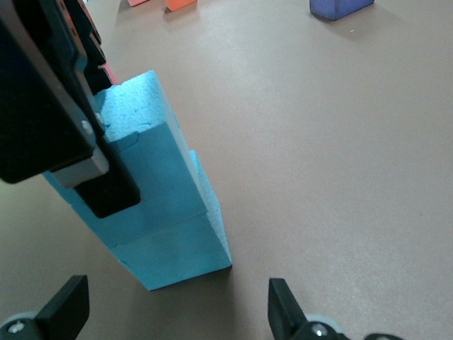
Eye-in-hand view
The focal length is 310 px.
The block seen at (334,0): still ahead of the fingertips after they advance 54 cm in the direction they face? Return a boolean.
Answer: false
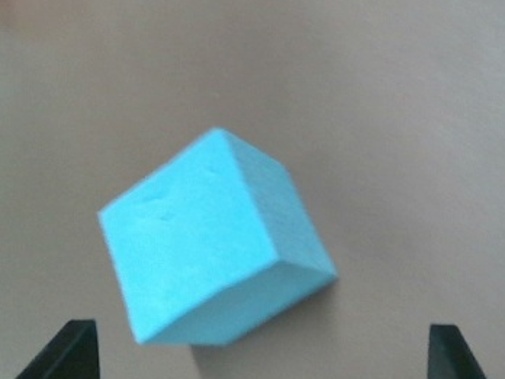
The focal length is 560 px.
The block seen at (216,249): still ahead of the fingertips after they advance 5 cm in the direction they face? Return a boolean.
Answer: false
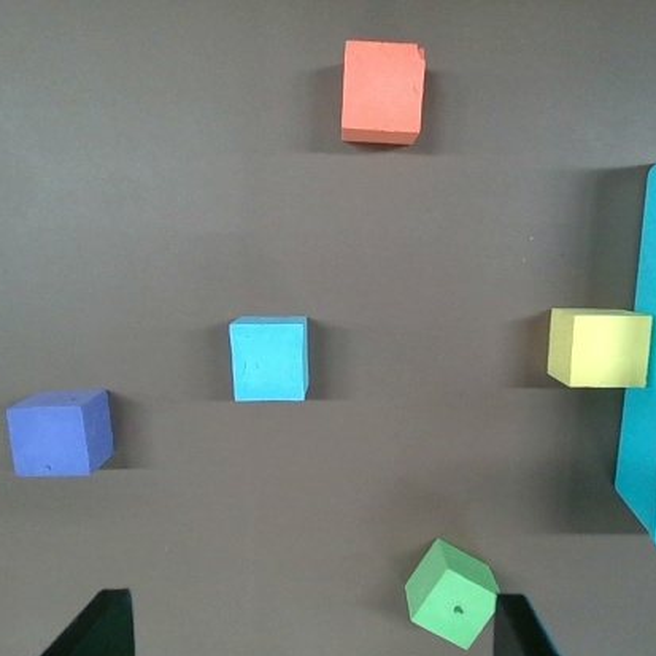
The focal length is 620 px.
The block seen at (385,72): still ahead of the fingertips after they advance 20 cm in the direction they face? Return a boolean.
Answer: true
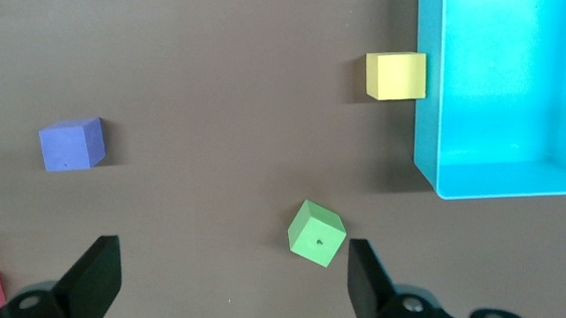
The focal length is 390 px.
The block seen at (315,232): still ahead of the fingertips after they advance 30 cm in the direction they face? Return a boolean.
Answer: true
